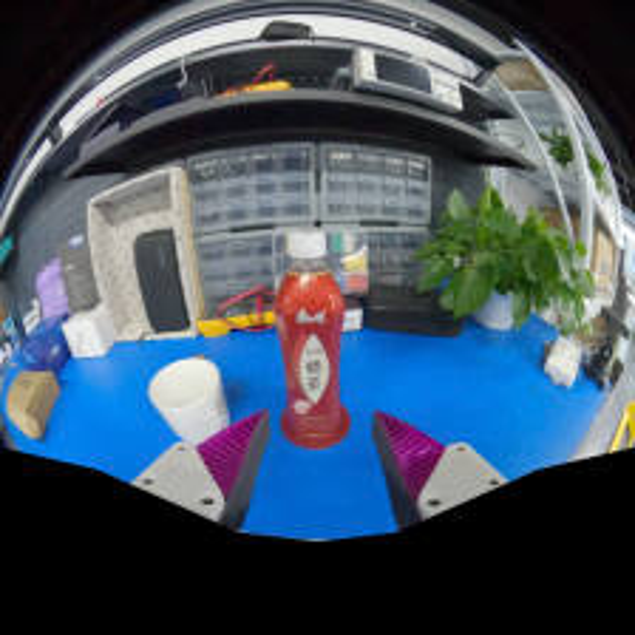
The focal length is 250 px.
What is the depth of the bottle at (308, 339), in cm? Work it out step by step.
True size ≈ 4.9 cm
Edge pixels: (282, 340), (339, 339)
Size in pixels = sqrt((339 - 282)^2 + (340 - 339)^2) = 57 px
Depth = focal length * true size / size in pixels = 250 * 4.9 / 57 = 21.5 cm
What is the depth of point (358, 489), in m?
0.209
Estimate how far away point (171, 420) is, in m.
0.215
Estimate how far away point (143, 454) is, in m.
0.217
